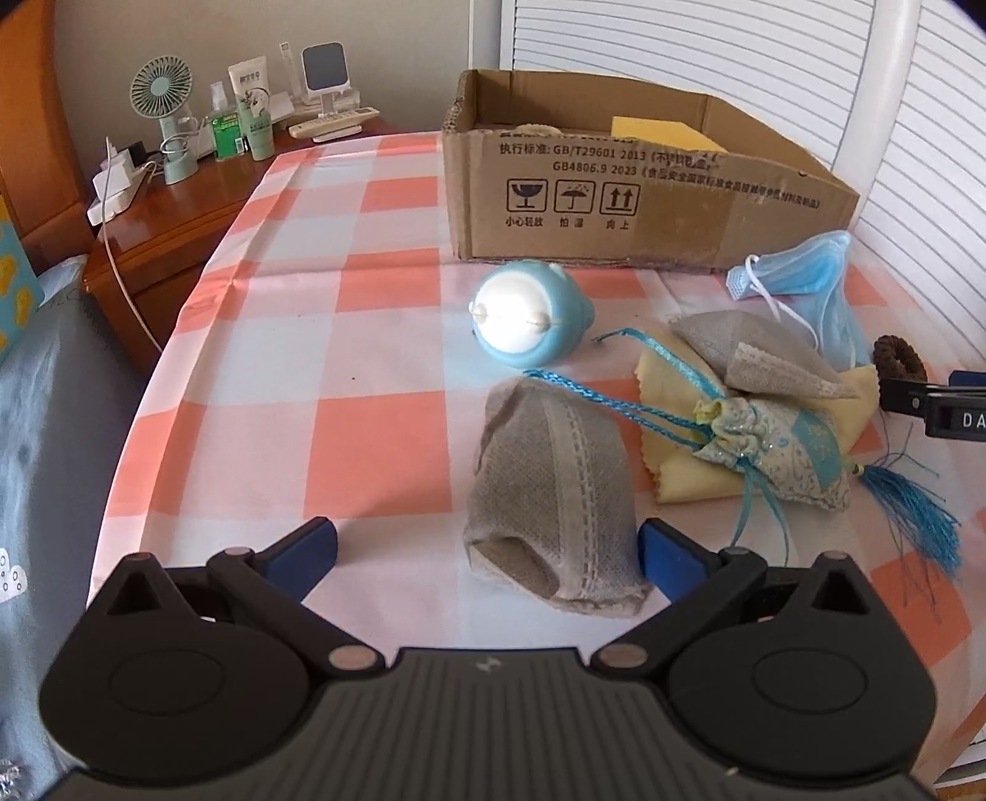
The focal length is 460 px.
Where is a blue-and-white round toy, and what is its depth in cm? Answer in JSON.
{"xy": [524, 315], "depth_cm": 16.8}
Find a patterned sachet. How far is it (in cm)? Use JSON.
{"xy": [783, 450], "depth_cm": 14.2}
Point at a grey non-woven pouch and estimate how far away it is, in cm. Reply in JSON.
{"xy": [550, 506], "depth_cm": 13.1}
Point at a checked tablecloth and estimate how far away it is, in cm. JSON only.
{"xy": [346, 309], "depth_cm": 22.4}
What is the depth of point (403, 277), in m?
0.240
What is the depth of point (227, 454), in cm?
16.9
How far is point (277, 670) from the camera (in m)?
0.053
